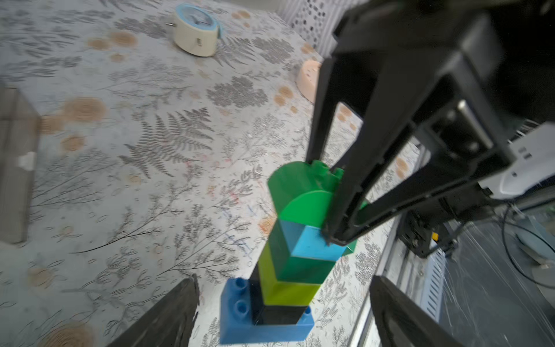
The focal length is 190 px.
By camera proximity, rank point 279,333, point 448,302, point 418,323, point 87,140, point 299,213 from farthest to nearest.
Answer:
1. point 448,302
2. point 87,140
3. point 279,333
4. point 299,213
5. point 418,323

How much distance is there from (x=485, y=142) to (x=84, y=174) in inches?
13.92

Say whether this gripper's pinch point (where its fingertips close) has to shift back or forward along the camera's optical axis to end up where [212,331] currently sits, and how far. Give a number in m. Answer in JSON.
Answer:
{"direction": "forward", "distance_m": 0.118}

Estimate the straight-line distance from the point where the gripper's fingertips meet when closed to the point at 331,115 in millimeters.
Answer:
88

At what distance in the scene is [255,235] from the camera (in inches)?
11.12

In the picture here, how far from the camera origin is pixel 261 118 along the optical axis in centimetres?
40.4

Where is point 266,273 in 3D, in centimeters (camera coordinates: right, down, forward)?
(-0.8, 5.6, 11.9)

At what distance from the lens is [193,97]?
0.36m

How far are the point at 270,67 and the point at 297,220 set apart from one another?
506 millimetres

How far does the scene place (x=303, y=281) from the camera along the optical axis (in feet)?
0.37

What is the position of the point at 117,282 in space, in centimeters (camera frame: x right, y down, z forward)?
(-17.0, 10.5, 20.3)

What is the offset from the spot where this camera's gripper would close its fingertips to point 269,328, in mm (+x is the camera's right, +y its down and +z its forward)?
(-7, 40, 28)

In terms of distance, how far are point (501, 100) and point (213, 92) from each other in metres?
0.40

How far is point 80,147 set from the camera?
249mm

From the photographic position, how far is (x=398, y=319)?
0.236 ft

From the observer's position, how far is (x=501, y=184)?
0.30 m

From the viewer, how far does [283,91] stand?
0.48 metres

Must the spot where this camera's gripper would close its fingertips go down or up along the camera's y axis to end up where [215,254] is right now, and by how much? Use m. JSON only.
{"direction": "down", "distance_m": 0.046}

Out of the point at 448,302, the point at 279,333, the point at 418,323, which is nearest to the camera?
the point at 418,323

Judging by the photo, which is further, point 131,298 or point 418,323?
point 131,298

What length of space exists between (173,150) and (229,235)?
5.82 inches

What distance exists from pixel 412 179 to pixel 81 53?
478mm

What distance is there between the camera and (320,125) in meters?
0.11

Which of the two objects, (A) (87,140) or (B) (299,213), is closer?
(B) (299,213)

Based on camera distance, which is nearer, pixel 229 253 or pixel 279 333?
pixel 279 333

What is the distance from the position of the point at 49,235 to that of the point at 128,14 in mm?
422

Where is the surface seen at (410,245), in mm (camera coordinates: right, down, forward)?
(256, 132, 387)
